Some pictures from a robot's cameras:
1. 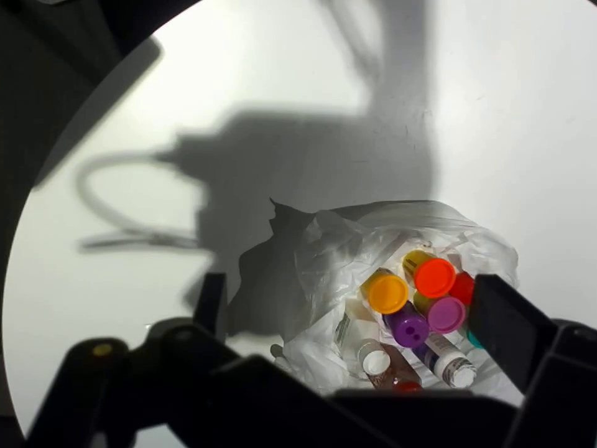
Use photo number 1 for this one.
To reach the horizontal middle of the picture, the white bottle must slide left.
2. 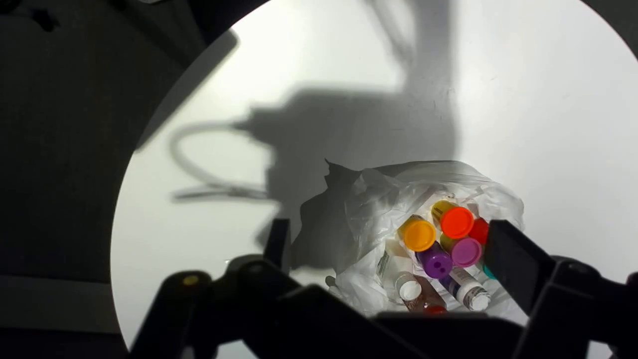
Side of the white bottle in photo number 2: right.
